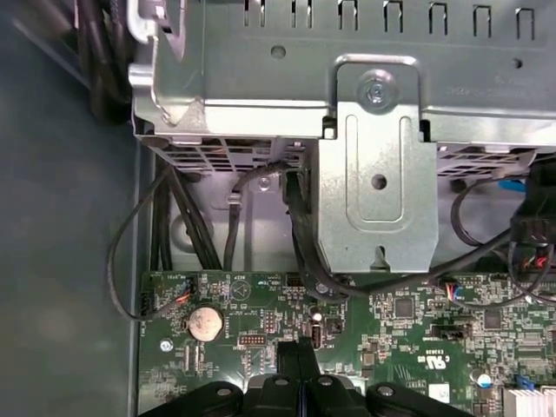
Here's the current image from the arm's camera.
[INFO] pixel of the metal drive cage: (374, 174)
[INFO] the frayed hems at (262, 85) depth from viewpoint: no frayed hems in view
